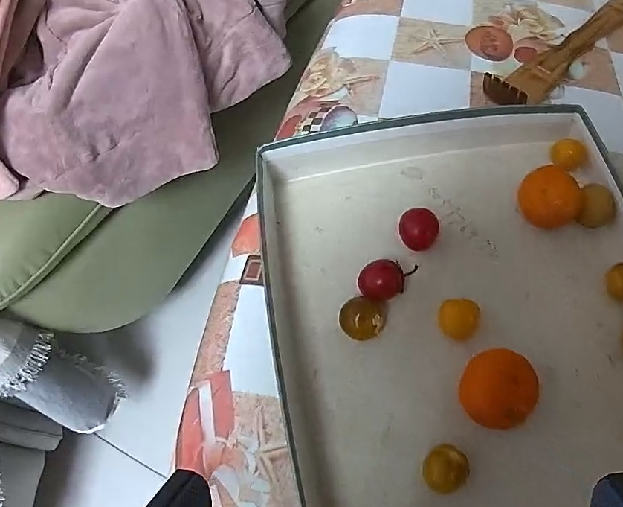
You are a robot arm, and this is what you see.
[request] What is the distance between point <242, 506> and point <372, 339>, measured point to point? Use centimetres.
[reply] 11.4 cm
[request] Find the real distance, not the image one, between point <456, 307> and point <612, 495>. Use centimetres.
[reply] 14.7 cm
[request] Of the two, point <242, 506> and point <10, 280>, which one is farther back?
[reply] Point <10, 280>
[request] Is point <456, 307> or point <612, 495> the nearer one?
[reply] Point <612, 495>
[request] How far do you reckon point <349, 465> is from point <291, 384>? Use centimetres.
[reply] 5.0 cm
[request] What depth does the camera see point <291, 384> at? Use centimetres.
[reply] 21.8 cm
